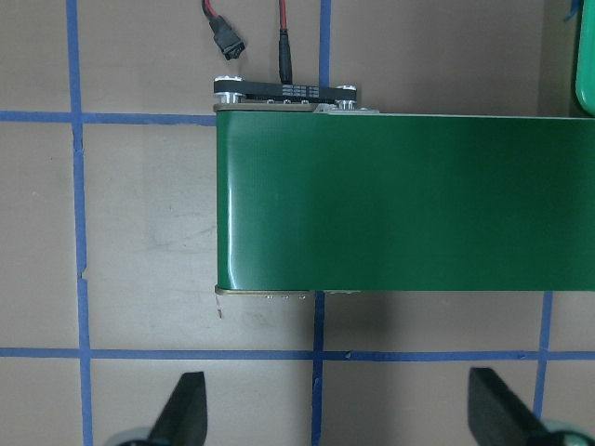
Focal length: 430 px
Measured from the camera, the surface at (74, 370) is 45 cm away.
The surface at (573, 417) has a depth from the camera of 47 cm.
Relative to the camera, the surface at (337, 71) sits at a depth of 42 cm.
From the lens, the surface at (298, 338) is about 45 cm away.
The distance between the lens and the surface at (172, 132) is 42 cm.
